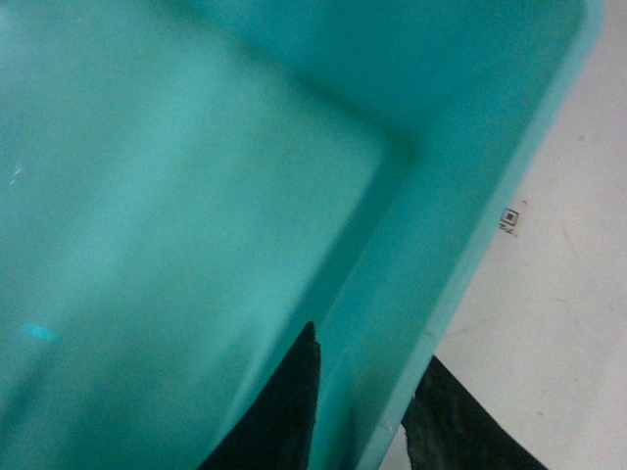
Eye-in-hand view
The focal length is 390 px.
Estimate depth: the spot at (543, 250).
I'd say 192 millimetres.
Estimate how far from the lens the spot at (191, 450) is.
161 millimetres from the camera.
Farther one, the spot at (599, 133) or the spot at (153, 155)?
That would be the spot at (599, 133).
